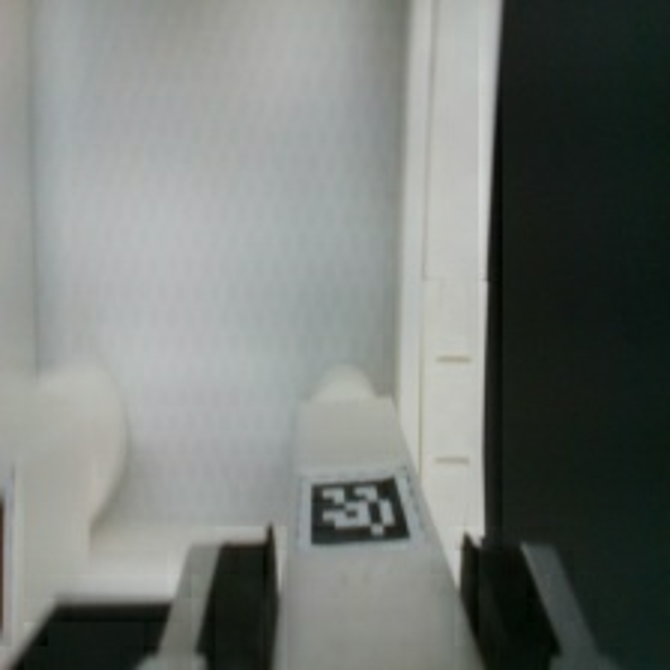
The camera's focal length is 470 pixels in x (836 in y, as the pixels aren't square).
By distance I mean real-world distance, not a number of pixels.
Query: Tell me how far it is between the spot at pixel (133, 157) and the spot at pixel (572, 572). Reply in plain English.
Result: 19.9cm or so.
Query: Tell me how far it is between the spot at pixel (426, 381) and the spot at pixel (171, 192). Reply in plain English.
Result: 10.5cm or so.
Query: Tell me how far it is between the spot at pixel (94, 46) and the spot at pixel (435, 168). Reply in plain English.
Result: 12.9cm or so.
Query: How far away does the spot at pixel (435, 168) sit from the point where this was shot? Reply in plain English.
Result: The spot at pixel (435, 168) sits about 15.7cm away.
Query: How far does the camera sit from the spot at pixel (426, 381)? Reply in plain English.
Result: Maybe 16.2cm.
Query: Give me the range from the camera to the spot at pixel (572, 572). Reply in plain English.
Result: About 19.6cm from the camera.
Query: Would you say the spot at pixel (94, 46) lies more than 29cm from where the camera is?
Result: nope
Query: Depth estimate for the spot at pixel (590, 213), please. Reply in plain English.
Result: Maybe 18.5cm.
